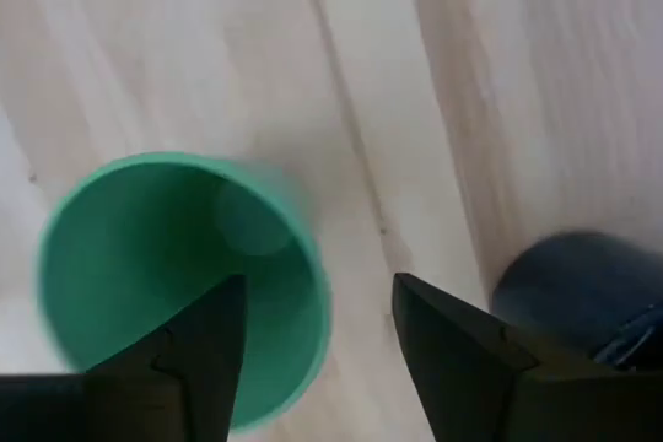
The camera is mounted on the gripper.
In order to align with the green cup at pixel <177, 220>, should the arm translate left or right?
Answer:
Left.
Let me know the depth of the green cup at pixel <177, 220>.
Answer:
7.1 inches.
